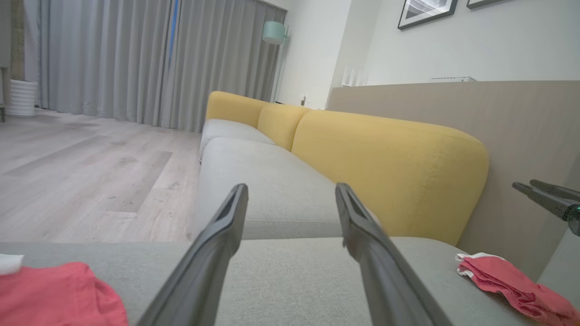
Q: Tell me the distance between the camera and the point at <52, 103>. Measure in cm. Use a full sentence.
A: In this image, the depth of the point at <52, 103> is roughly 257 cm.
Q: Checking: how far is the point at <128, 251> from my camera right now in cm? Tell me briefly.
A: The scene depth at the point at <128, 251> is 31 cm.
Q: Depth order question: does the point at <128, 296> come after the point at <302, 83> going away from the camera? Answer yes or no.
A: No.
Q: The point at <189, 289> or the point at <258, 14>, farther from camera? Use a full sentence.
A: In terms of distance to the camera, between the point at <189, 289> and the point at <258, 14> the larger belongs to the point at <258, 14>.
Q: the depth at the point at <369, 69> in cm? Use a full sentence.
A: Measured from the camera, the point at <369, 69> is 183 cm away.
